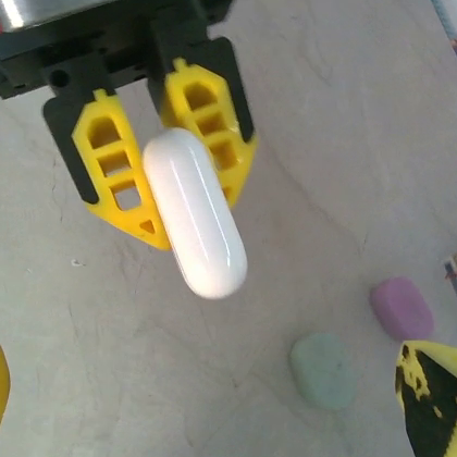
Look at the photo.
Give the two-axis move, ignoring depth, that centers the gripper on the white case at <195, 214>.
0.1 inches left and 0.4 inches up
What's the approach distance from the fingertips to the white case at <195, 214>?
1.9 inches
